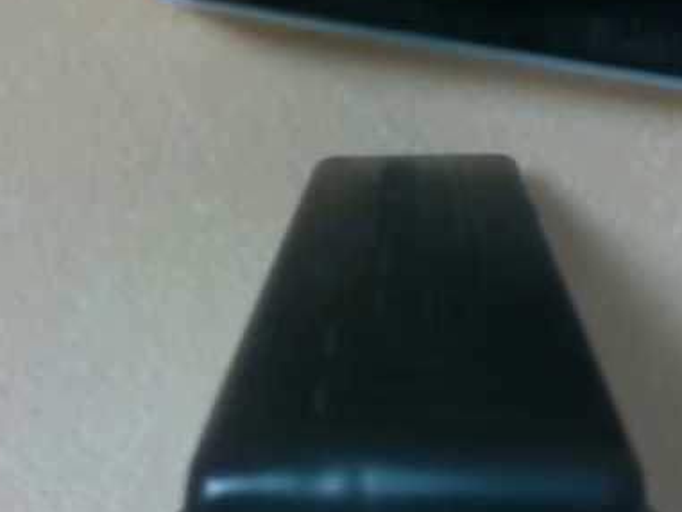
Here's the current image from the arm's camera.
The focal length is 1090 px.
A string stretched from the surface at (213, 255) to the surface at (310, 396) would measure 0.11 metres.
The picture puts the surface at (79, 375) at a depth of 0.19 metres.
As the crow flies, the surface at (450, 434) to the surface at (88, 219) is 0.12 metres.
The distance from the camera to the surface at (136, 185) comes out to 0.19 metres.
